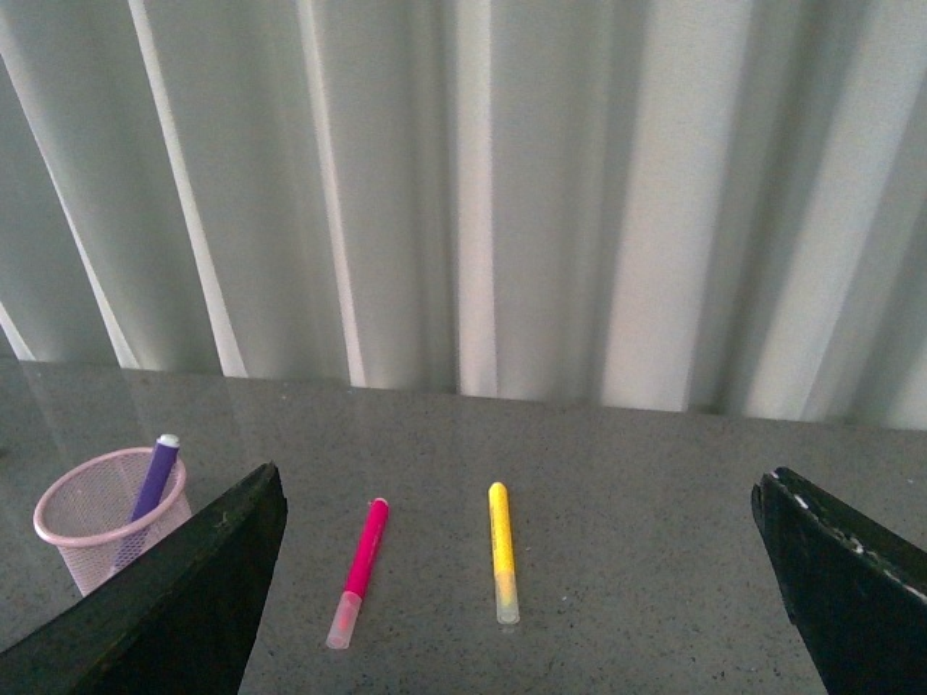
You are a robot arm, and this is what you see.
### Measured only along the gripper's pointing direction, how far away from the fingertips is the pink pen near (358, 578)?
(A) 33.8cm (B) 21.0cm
B

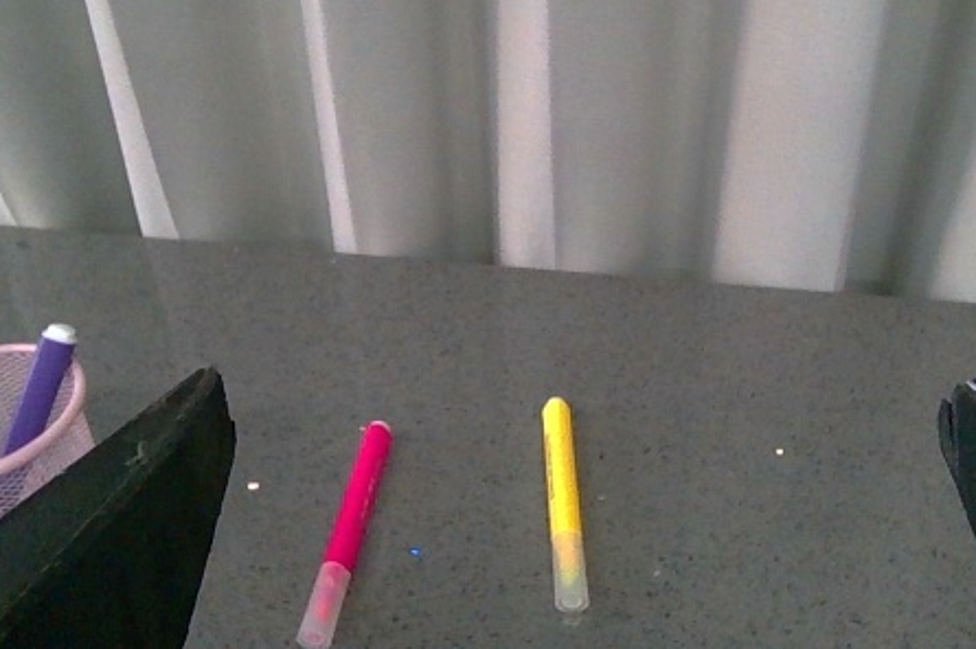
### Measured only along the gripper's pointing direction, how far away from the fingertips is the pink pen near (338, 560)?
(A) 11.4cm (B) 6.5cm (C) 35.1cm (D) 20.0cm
D

